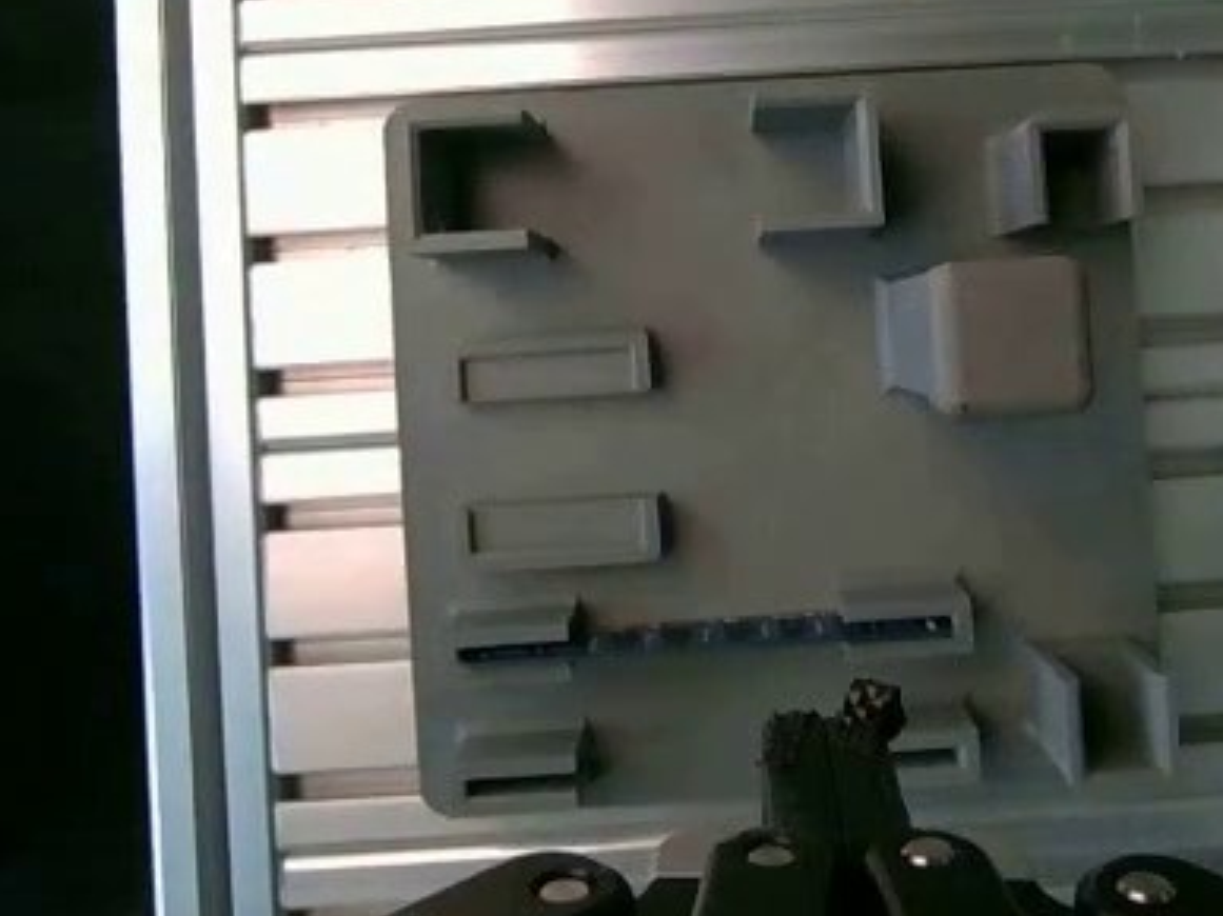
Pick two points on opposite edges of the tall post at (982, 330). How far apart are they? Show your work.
True size: about 2.8 cm
Opposite edges: (979, 260), (986, 414)
Size in the image = sqrt((986 - 979)^2 + (414 - 260)^2) = 154 px
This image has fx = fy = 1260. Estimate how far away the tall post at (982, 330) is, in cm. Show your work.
Depth = focal length * true size / size in the image = 1260 * 2.8 / 154 = 22.9 cm
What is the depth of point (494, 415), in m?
0.365
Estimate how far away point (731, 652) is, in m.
0.363
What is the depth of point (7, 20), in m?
1.181
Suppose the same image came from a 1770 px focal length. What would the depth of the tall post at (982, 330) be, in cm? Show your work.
Depth = focal length * true size / size in the image = 1770 * 2.8 / 154 = 32.2 cm
